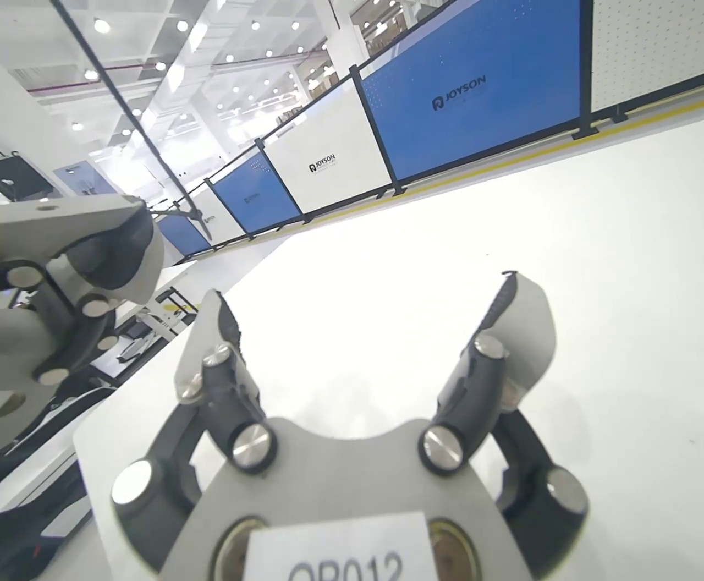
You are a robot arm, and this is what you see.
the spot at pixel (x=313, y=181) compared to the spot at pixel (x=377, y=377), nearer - The spot at pixel (x=377, y=377)
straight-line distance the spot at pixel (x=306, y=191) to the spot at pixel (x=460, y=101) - 179cm
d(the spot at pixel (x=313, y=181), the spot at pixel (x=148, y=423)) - 287cm
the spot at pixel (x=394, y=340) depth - 24cm
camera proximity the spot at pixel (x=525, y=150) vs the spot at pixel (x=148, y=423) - The spot at pixel (x=148, y=423)
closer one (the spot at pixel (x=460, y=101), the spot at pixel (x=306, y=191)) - The spot at pixel (x=460, y=101)
